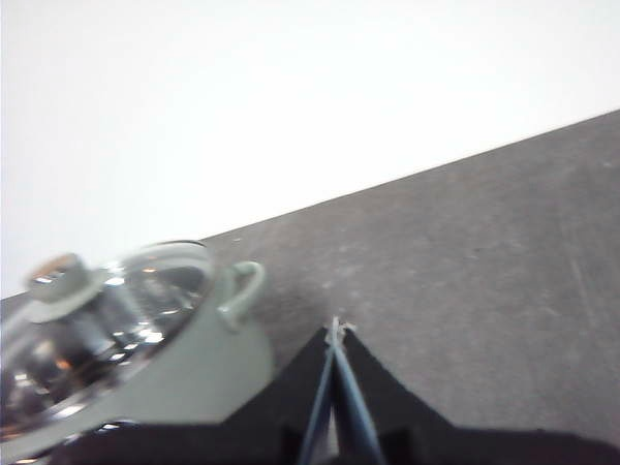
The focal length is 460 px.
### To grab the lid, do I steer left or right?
left

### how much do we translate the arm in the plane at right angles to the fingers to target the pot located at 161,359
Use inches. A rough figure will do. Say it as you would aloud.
left: five inches, down: five inches

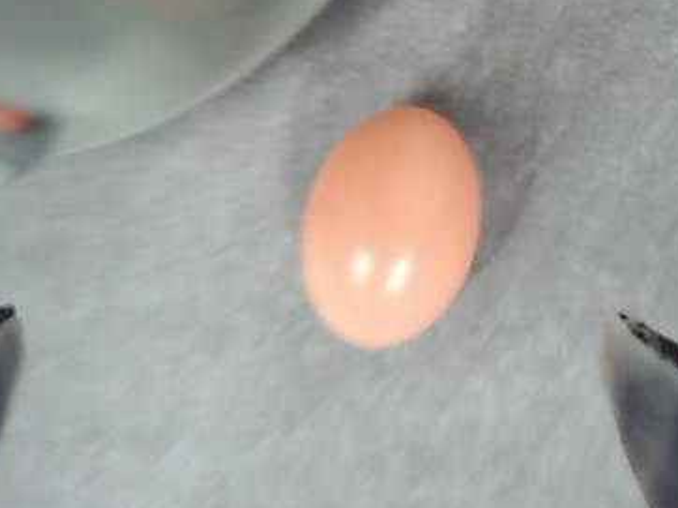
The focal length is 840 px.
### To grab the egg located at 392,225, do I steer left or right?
right

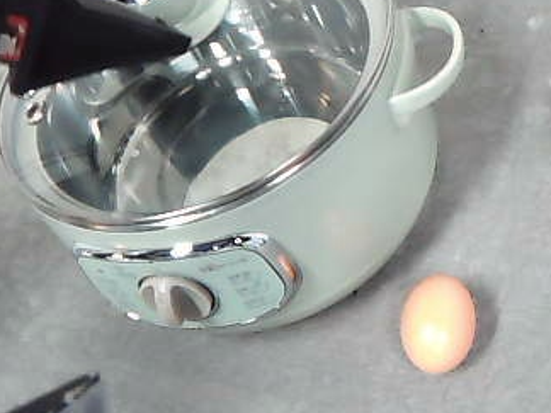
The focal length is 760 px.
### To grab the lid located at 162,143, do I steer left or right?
left

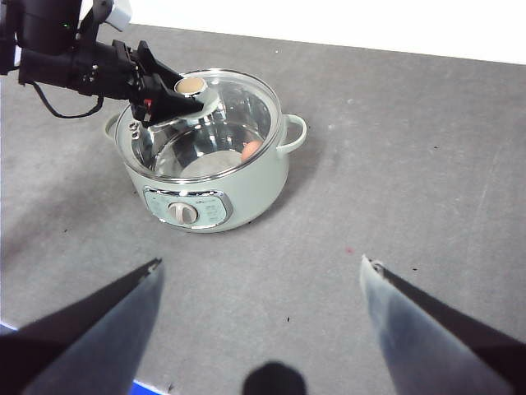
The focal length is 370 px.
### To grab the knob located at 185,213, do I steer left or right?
left

